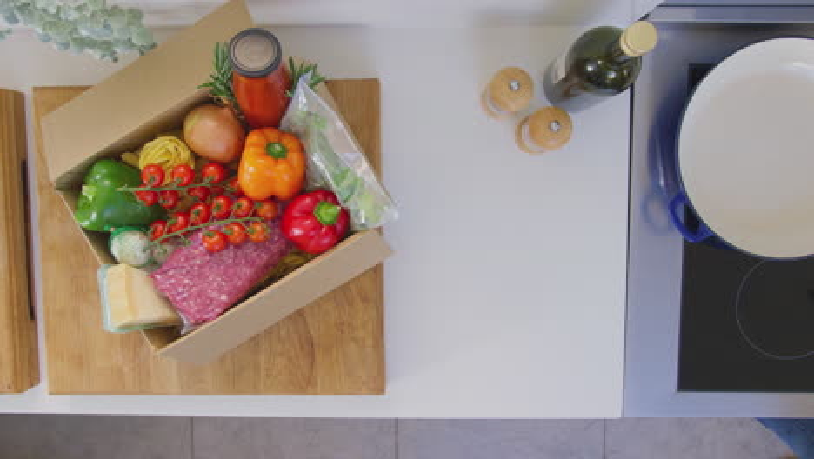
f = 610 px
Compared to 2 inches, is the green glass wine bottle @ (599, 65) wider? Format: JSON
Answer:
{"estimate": true}
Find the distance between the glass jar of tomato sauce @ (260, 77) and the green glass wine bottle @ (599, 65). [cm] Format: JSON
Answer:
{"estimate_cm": 42.6}
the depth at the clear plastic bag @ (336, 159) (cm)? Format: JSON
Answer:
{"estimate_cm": 83.4}
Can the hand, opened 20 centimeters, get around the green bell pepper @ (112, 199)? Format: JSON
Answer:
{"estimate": true}
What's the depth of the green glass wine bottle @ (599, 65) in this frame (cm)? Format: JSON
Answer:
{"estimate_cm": 78.5}
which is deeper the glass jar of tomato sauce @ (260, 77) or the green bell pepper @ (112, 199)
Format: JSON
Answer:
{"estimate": "green bell pepper"}
